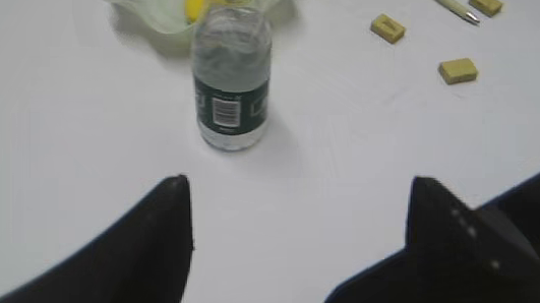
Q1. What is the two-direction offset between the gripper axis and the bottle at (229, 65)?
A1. left 0.044 m, then down 0.040 m

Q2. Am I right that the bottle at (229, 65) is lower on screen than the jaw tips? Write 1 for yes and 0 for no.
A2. 0

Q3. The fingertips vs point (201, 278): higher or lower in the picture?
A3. higher

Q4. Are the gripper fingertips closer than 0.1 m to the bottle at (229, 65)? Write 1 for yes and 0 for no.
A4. 0

